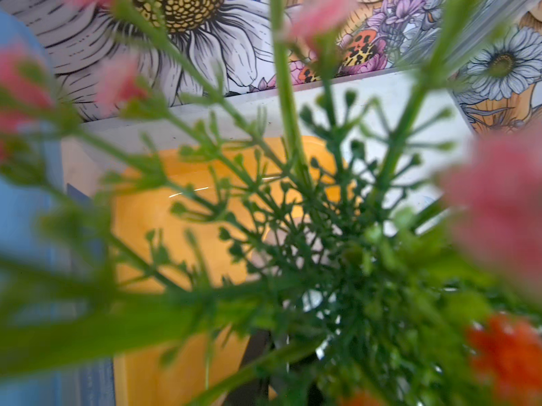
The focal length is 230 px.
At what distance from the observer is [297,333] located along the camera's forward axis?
0.285 ft

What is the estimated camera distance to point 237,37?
28.1cm

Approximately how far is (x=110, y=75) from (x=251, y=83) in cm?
18.5

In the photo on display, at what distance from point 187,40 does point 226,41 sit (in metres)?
0.046

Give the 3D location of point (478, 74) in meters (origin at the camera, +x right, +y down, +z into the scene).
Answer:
(0.455, -0.262, 0.467)

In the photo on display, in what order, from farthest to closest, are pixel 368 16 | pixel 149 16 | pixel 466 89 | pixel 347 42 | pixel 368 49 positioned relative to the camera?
pixel 466 89, pixel 368 49, pixel 347 42, pixel 368 16, pixel 149 16

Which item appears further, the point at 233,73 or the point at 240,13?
the point at 233,73

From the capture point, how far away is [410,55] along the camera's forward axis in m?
0.446

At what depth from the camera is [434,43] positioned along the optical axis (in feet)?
1.402

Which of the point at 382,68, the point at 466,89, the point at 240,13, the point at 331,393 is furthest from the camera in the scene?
the point at 466,89

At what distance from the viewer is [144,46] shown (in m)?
0.250

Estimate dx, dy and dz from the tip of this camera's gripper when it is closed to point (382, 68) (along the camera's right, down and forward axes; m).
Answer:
(0.226, -0.310, 0.357)

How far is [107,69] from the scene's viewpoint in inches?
10.22

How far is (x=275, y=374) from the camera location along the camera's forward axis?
6.5cm

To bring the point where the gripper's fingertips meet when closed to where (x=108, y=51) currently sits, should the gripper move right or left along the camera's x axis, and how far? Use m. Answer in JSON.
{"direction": "left", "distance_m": 0.176}

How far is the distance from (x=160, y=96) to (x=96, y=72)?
6.9 centimetres

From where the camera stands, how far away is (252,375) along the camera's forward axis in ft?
0.276

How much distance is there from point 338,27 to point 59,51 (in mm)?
321

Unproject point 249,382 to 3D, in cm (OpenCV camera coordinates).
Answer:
(-0.8, 6.5, 9.1)

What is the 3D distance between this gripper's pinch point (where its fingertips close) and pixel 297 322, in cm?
1.0

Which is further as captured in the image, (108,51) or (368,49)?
(368,49)

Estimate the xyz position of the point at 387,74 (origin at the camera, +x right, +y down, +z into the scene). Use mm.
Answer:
(239, -248, 449)

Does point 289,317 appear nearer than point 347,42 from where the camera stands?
Yes

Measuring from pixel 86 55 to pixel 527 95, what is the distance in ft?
2.328

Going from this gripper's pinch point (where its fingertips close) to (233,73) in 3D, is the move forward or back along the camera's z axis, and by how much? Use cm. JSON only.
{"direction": "forward", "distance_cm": 23.4}

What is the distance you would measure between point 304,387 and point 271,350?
0.051ft

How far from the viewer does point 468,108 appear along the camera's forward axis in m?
0.503
